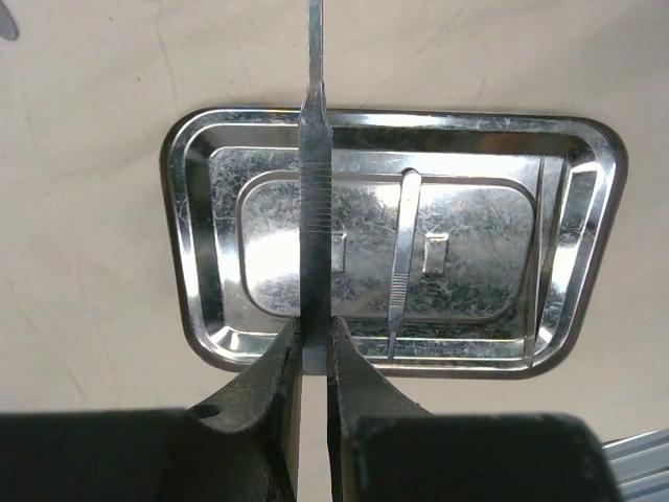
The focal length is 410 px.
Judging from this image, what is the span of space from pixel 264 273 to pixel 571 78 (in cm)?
19.4

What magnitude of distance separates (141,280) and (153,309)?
20 mm

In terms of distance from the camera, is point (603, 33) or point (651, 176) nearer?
point (603, 33)

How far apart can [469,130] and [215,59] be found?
5.24 inches

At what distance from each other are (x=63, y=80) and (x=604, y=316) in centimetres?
33.8

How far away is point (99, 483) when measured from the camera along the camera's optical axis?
0.030 metres

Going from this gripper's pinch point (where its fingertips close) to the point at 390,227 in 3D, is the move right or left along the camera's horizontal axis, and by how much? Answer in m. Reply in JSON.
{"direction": "right", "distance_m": 0.036}

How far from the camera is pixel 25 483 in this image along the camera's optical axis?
0.030m

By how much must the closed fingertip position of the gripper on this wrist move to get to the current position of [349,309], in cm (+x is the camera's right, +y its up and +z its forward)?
(1.3, -1.0, 10.6)

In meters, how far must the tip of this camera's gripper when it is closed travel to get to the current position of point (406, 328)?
0.123

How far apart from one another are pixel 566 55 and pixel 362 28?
0.101 m

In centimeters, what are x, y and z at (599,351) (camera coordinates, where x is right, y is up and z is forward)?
(17.0, -6.4, 26.6)

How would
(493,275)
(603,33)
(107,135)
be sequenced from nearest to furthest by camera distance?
1. (603,33)
2. (107,135)
3. (493,275)

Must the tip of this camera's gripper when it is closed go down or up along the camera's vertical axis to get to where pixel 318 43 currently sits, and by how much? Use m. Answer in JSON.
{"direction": "up", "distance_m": 0.090}

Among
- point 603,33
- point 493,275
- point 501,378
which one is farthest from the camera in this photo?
point 501,378

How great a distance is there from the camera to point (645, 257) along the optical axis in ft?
0.784

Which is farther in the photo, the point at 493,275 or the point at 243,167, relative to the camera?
the point at 493,275

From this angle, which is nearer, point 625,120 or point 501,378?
point 625,120

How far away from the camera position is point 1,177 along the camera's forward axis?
0.741ft

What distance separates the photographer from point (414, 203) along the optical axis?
0.226 m

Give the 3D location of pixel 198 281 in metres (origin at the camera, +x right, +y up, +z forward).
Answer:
(-0.087, -0.017, 0.247)

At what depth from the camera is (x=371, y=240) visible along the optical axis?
23.6 centimetres

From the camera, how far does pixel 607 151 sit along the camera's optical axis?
212 millimetres

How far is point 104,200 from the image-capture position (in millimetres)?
230

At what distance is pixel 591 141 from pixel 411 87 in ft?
0.325

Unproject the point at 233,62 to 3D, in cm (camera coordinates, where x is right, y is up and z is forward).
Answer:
(-5.3, 9.5, 20.1)

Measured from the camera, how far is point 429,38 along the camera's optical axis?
0.195 m
